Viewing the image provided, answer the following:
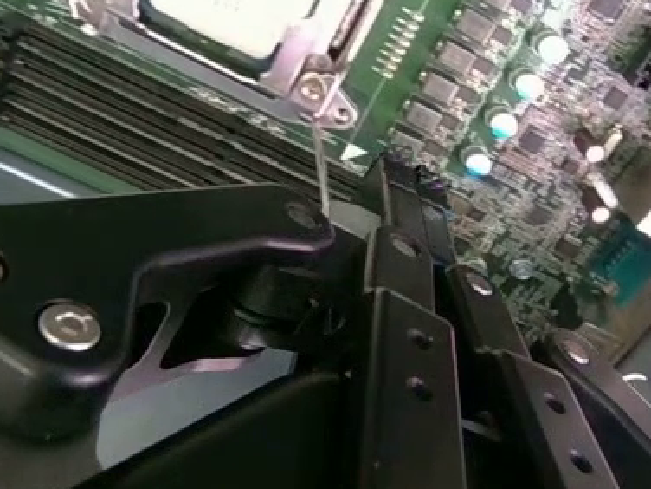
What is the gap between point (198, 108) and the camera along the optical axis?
0.220 m

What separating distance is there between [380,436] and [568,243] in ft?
0.599

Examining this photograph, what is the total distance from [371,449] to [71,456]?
0.031 metres

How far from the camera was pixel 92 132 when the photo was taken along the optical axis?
22.5cm

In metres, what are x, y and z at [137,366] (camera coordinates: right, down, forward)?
(-0.025, 0.016, 0.093)

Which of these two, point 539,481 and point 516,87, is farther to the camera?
point 516,87

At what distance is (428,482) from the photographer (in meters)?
0.068

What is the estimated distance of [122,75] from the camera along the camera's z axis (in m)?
0.215

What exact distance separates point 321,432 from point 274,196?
0.152ft

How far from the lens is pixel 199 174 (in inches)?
9.11

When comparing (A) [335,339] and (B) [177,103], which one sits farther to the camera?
(B) [177,103]

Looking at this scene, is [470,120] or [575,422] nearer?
[575,422]

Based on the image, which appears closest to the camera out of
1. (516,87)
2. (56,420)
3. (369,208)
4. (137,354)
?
(56,420)

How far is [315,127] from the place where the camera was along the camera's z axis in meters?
0.220

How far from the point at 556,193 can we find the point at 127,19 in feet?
0.479

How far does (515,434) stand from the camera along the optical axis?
0.087 meters

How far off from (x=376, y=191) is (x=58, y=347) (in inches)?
3.59

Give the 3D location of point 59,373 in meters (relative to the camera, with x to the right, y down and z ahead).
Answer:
(-0.026, 0.012, 0.067)

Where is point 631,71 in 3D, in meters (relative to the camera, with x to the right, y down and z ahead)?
(0.091, -0.052, 0.202)

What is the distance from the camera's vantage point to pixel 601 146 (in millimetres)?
206

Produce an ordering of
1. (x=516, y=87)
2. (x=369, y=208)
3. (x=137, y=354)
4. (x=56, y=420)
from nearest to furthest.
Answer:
(x=56, y=420) < (x=137, y=354) < (x=369, y=208) < (x=516, y=87)

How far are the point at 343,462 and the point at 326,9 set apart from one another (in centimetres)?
15.5

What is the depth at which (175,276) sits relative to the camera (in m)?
0.092
